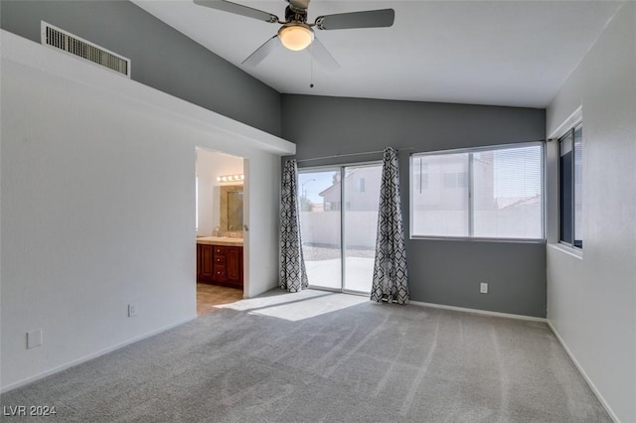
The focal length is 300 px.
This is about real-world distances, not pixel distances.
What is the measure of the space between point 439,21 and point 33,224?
347 cm

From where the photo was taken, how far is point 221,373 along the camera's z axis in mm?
2418

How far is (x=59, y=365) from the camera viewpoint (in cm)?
248

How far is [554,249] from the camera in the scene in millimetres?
3217

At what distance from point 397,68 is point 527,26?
129 cm

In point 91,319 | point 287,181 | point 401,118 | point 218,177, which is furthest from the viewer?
point 218,177

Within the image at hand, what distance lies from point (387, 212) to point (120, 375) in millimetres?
3407

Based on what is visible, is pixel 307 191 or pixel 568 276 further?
pixel 307 191

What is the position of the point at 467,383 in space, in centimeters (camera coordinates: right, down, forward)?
(114, 131, 227)

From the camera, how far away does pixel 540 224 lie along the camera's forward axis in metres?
3.56

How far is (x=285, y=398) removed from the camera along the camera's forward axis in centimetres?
210

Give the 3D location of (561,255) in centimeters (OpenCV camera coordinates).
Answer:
(242, 44, 295)

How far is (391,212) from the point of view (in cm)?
419

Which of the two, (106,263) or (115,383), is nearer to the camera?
(115,383)

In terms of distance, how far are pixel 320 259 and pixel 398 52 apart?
334 centimetres

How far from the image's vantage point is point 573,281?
8.64ft

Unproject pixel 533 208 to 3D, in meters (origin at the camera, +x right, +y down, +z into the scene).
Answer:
(2.59, -0.04, 3.59)

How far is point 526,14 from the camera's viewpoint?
75.5 inches

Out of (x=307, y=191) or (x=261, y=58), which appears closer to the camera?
(x=261, y=58)

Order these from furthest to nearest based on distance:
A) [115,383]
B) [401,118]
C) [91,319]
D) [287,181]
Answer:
[287,181]
[401,118]
[91,319]
[115,383]

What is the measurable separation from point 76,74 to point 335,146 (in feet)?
10.8

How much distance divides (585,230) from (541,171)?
1.44 meters

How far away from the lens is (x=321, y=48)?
2.34 m
